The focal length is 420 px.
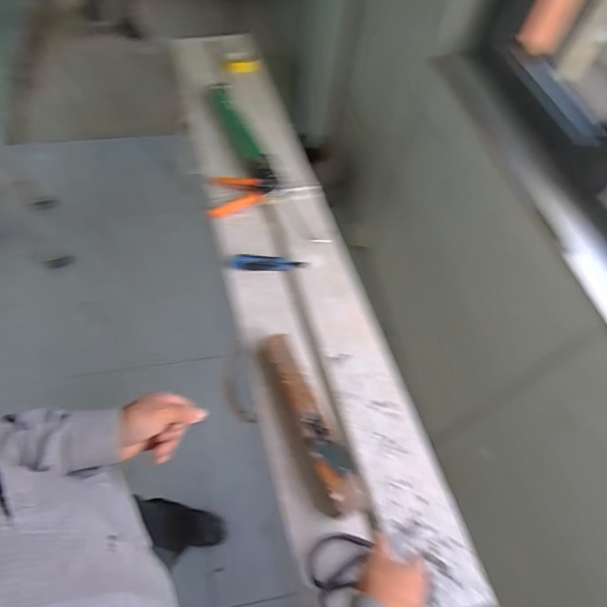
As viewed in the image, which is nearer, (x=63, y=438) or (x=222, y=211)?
(x=63, y=438)

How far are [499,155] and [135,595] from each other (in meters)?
1.61

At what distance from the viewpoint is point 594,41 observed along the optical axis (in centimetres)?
154.7

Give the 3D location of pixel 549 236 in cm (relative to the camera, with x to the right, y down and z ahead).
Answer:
(90.7, -24.9, 160.4)

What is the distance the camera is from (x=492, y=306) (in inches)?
71.50

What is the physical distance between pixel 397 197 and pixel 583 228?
26.06 inches

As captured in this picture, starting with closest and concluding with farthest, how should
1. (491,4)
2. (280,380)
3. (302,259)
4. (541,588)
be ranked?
(280,380)
(302,259)
(491,4)
(541,588)

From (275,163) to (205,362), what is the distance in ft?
2.61

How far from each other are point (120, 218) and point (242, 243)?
114.2 centimetres

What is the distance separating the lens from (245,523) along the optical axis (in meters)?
1.34

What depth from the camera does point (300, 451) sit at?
2.277 feet

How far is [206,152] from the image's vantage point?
1.30 metres

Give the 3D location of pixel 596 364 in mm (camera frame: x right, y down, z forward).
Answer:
(1123, 233, 1688)

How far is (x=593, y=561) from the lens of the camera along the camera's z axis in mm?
1519

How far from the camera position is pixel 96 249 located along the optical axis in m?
1.80

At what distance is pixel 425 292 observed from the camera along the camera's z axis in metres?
1.91

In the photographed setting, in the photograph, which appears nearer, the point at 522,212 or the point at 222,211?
the point at 222,211

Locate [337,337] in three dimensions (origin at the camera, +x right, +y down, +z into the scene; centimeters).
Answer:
(6.5, 6.5, 83.5)

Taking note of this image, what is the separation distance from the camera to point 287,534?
0.65 metres

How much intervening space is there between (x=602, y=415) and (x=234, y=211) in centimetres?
160.4

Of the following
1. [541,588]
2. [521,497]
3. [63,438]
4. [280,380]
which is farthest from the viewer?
[521,497]

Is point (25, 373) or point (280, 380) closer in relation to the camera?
point (280, 380)

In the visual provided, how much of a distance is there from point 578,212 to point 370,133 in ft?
2.60
